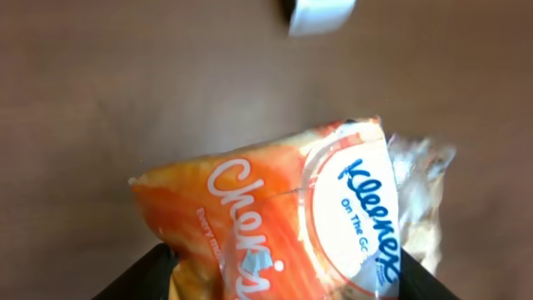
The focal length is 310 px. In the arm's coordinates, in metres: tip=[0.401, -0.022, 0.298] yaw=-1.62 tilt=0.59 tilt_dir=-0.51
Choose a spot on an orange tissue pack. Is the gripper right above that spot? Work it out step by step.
Orange tissue pack: at (291, 215)
Going straight down, the gripper lands at: (261, 259)
Offset right in the image: about -0.001 m
Offset up in the image: about 0.017 m
Image right, in the arm's axes = (cos(yaw), sin(yaw)) = (cos(-1.62), sin(-1.62)) = (-0.049, -0.999)
Image up, in the arm's axes = (-sin(yaw), cos(yaw)) = (0.999, -0.049)
Move = offset right * image right + offset up * image up = -0.001 * (-0.049, -0.999) + 0.017 * (0.999, -0.049) = (0.017, 0.000) m
New position = tip + move = (0.401, -0.022) + (0.017, 0.000) = (0.418, -0.022) m
Length of the move = sqrt(0.017^2 + 0.000^2) = 0.017 m
Lined up (within 0.02 m)? 0.017 < 0.02, so yes
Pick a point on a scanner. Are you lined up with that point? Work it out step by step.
Scanner: at (323, 2)
Going straight down, the gripper lands at: (261, 259)
Offset right in the image: about 0.149 m
Offset up in the image: about 0.240 m
Image right, in the arm's axes = (cos(yaw), sin(yaw)) = (cos(-1.62), sin(-1.62)) = (-0.049, -0.999)
Image up, in the arm's axes = (-sin(yaw), cos(yaw)) = (0.999, -0.049)
Move = offset right * image right + offset up * image up = 0.149 * (-0.049, -0.999) + 0.240 * (0.999, -0.049) = (0.232, -0.161) m
New position = tip + move = (0.401, -0.022) + (0.232, -0.161) = (0.633, -0.183) m
Length of the move = sqrt(0.232^2 + (-0.161)^2) = 0.282 m
Lined up (within 0.02 m)? 0.282 >= 0.02, so no
